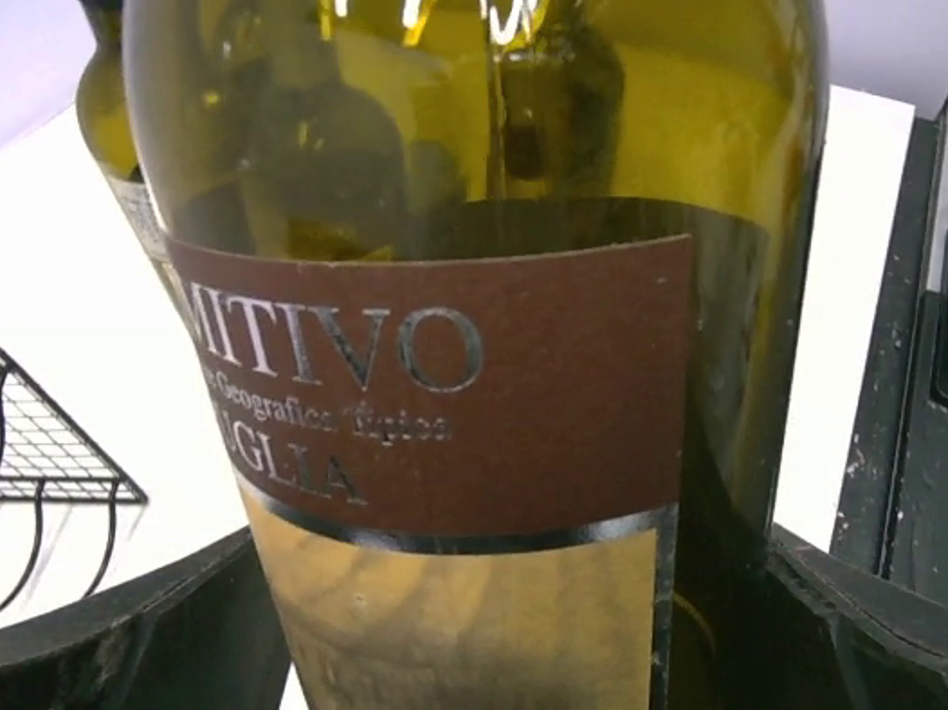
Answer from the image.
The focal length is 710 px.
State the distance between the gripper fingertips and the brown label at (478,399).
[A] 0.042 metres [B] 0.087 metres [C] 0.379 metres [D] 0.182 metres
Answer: [B]
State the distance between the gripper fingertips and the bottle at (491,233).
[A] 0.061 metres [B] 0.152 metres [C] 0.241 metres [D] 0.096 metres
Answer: [D]
